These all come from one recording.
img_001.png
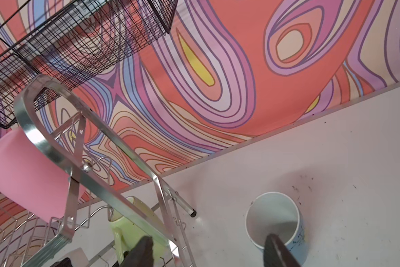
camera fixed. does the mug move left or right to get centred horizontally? left
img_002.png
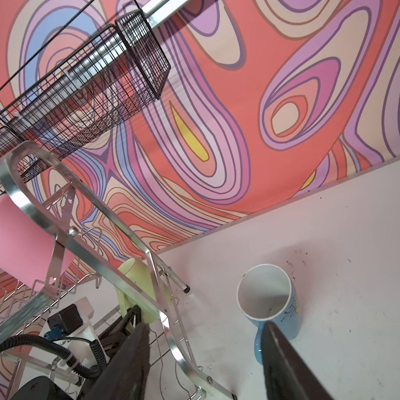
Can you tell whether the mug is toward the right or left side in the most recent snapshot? right
